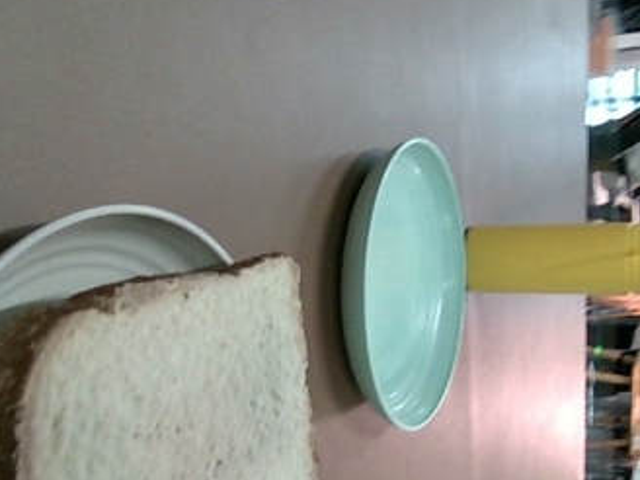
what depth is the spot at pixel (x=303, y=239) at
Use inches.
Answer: That's 17.0 in.
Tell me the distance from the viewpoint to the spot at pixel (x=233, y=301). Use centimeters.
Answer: It's about 25.1 cm away.
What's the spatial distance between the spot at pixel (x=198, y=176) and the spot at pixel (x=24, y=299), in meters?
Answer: ~0.117 m
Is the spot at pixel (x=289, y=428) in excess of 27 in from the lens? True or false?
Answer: False.
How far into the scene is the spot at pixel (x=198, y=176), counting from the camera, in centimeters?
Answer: 34.2 cm, roughly.
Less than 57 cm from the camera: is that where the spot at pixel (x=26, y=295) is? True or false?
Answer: True.
